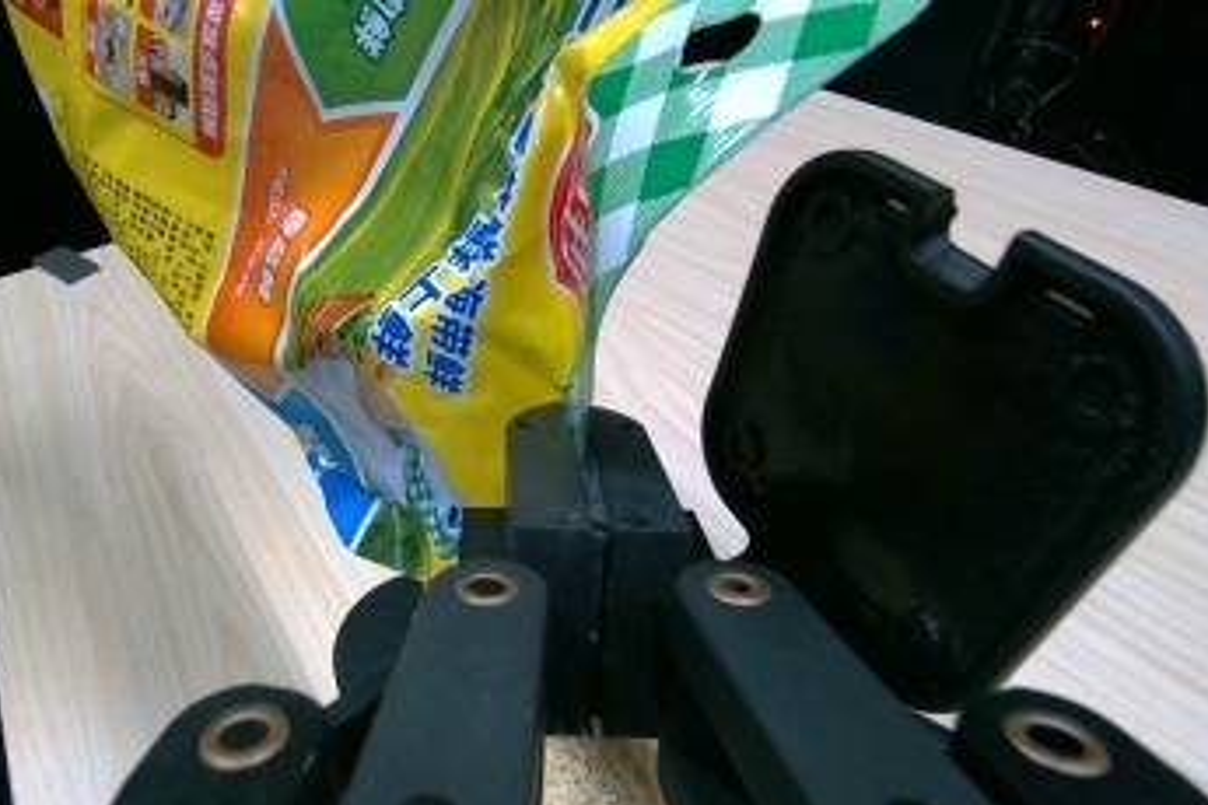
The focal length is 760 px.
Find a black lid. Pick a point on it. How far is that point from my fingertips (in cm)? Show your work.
Where the fingertips would meet: at (563, 463), depth ≈ 11.2 cm
Black lid: at (954, 428), depth ≈ 10.7 cm
Ahead = object depth - fingertip depth = 10.7 - 11.2 = -0.5 cm
Right of the fingertips ≈ 5.5 cm
Down from the fingertips ≈ -0.5 cm
Straight-line distance = √(ahead² + right² + down²) = √((-0.5)² + 5.5² + (-0.5)²) = 5.5 cm
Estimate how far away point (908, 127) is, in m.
0.512
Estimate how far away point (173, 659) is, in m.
0.243
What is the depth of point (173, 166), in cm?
16.1
